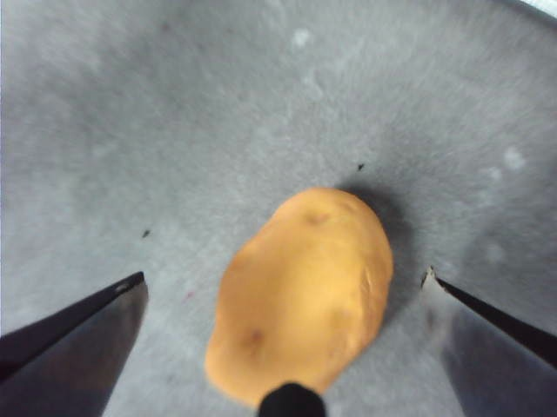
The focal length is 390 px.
lens-to-potato at 305,287 distance - 14 centimeters
closest to lens, the surface at 441,31 or the surface at 78,191 - the surface at 441,31
distant one of the surface at 118,20, the surface at 295,308 - the surface at 118,20
camera-to-surface at 400,340 distance - 18 centimeters
the surface at 123,108 distance from viewpoint - 24 centimeters
the surface at 426,212 depth (from camera) - 19 centimeters
